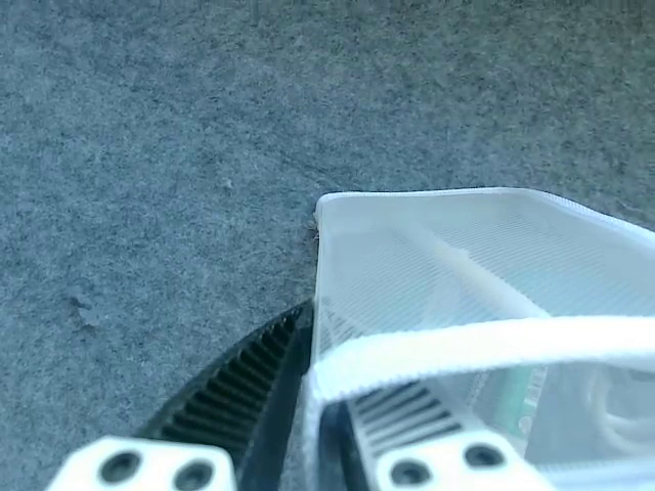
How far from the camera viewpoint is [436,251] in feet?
0.81

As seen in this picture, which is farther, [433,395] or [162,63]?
[162,63]

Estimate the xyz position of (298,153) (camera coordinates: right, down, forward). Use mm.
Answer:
(-16, -53, 276)

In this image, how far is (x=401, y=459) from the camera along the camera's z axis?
70mm

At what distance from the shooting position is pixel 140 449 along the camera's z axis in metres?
0.07

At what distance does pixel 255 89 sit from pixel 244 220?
83 millimetres

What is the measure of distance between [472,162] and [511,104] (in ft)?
0.15

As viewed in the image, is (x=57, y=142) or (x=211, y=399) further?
(x=57, y=142)

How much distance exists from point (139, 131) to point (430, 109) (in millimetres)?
176

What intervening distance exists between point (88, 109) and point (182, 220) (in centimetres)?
9.2

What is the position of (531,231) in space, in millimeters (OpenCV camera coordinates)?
(113, -6, 253)

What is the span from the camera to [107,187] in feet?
0.89

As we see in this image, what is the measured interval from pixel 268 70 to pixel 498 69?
142 millimetres

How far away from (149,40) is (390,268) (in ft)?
0.68

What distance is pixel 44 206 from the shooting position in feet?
0.89

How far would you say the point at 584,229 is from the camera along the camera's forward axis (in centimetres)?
25.1

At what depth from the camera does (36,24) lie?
29.2 centimetres

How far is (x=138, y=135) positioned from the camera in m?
0.28

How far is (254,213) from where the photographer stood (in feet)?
0.88

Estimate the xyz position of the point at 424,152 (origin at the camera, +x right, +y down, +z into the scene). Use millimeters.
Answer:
(59, -53, 276)

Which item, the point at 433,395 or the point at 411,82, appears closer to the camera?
the point at 433,395
